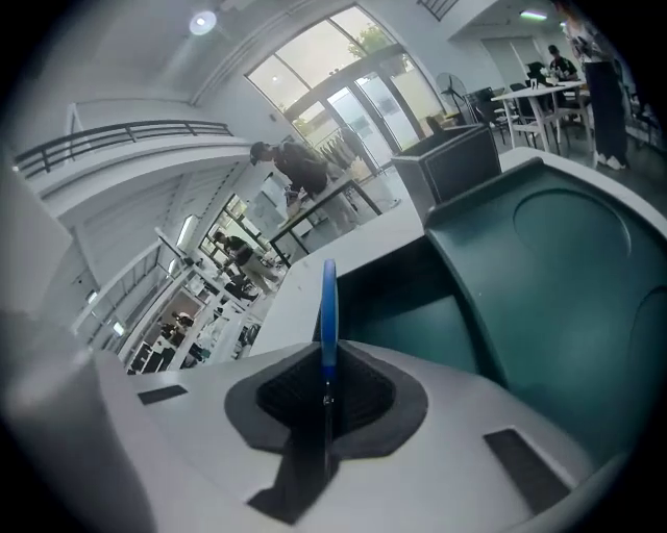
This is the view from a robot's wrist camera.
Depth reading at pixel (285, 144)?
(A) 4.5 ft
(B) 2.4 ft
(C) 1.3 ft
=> A
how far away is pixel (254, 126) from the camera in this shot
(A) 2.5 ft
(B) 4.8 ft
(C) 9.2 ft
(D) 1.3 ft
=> C
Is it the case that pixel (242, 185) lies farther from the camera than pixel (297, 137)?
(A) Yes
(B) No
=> A
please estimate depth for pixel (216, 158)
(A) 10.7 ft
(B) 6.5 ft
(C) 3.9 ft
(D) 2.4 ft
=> B
